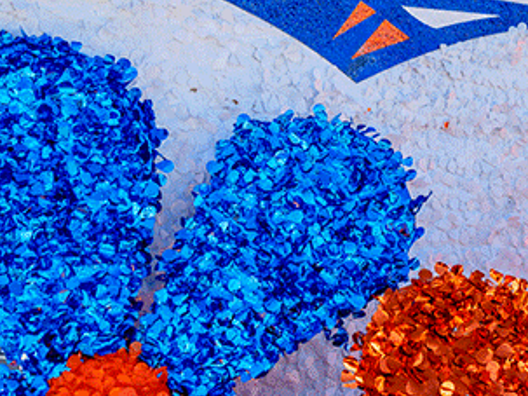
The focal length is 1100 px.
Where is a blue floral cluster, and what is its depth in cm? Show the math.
Location: (40, 191)
Endpoints: (2, 34), (82, 351)
Apparent span = √((82 - 2)² + (351 - 34)²) = 327 px
Physical span ≈ 48.9 cm
Depth = focal length × physical span / apparent span = 1100 × 48.9 / 327 = 164.5 cm
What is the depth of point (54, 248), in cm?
163.4
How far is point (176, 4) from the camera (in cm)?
195.4
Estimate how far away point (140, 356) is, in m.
1.645
